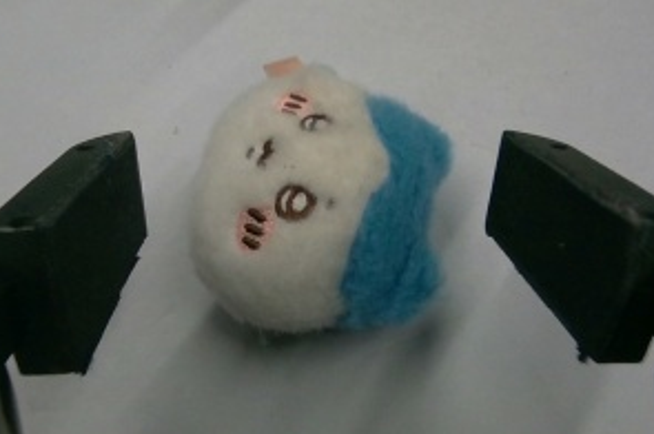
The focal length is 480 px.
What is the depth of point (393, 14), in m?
0.166
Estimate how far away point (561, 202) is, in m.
0.082
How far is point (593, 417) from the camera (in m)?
0.102
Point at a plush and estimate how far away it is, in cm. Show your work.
Position in the image: (322, 171)
Opposite edges: (309, 331), (330, 69)
Span in pixels = sqrt((330 - 309)^2 + (331 - 69)^2) = 263 px
Real span: about 5.5 cm
Distance from the camera = focal length * real span / span in pixels = 480 * 5.5 / 263 = 10.0 cm
